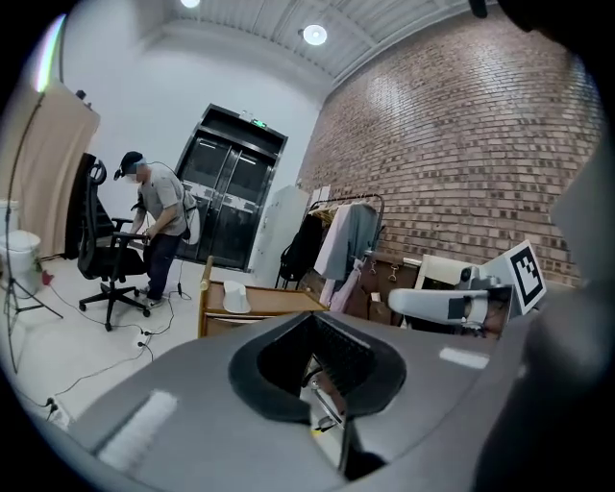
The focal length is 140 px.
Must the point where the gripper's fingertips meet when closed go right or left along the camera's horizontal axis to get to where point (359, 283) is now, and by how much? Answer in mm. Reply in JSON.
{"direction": "right", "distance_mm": 255}

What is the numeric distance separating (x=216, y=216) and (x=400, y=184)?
3.089 meters

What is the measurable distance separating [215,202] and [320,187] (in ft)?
6.891

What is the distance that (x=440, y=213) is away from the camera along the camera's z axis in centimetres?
78.0

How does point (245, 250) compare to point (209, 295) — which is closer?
point (209, 295)

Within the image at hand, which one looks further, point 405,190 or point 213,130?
point 213,130

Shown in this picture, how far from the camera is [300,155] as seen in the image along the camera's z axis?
3172 mm

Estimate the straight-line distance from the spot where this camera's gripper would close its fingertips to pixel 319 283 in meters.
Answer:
1.664

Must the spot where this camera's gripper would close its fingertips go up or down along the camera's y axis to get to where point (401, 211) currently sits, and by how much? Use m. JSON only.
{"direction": "up", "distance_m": 0.305}

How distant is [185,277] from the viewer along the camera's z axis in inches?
81.56

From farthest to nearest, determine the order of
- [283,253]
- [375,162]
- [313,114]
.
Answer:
[313,114] > [283,253] > [375,162]

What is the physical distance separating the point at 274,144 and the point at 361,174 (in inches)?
97.50

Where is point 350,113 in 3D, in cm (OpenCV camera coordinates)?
(72.0, -221.0, 194.3)

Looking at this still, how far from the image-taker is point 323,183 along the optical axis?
85.36 inches

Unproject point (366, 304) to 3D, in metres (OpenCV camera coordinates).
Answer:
(0.254, 0.266, 0.578)

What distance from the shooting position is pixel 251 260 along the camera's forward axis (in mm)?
2957

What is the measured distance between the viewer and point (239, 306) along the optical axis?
1.763ft

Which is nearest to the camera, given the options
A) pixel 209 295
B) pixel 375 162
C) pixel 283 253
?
pixel 209 295

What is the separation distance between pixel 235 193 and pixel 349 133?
2414 millimetres

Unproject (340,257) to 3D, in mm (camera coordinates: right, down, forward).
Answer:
(200, 87, 878)

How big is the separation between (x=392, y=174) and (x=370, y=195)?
39.0cm

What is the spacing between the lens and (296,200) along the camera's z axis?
232.6 cm

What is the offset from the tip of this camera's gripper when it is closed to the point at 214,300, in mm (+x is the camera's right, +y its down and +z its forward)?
(-419, 200, 442)

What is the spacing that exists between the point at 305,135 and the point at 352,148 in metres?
2.063

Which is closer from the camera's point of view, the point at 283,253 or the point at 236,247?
the point at 283,253

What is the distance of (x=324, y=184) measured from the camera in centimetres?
212.7

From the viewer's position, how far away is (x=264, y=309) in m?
0.616
